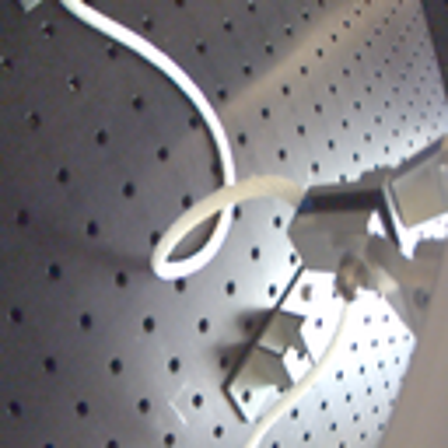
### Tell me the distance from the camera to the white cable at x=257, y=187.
About 5.8 in.

